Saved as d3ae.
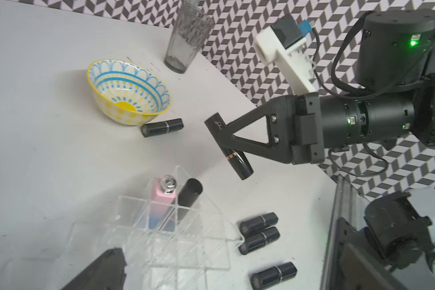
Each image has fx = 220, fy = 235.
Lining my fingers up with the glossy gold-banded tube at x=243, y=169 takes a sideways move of 0.9 inches to the right.
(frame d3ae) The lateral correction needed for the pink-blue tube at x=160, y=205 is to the left.
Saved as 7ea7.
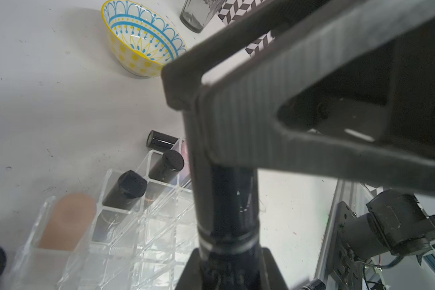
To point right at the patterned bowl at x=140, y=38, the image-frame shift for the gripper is up.
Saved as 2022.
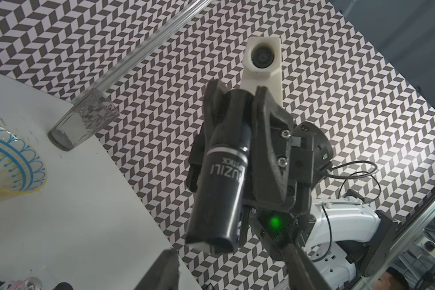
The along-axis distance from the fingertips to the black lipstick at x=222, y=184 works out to 0.5 inches.
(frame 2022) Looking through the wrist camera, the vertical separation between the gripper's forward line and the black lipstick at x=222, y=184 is 0.9 inches up.
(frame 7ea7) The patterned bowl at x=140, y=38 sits 14.2 inches from the camera.
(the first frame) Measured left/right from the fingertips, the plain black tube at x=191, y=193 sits 1.4 inches to the left.
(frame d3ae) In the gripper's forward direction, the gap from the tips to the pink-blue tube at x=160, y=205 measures 4.4 inches.
